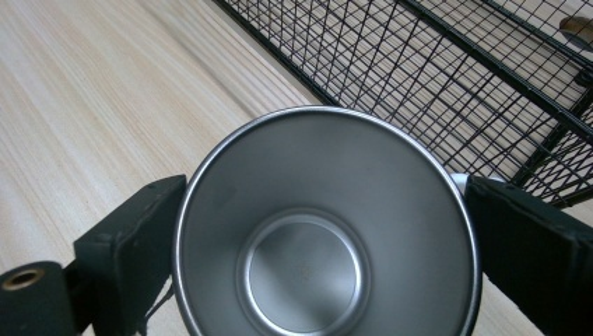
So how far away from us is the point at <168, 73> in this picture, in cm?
about 23.4 centimetres
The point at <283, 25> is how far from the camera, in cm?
about 26.1 centimetres
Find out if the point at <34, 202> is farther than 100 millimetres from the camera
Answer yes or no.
yes
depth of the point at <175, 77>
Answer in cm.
about 23.2 centimetres
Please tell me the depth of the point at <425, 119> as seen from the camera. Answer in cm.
about 22.7 centimetres
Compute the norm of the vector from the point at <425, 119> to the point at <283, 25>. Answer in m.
about 0.142 metres
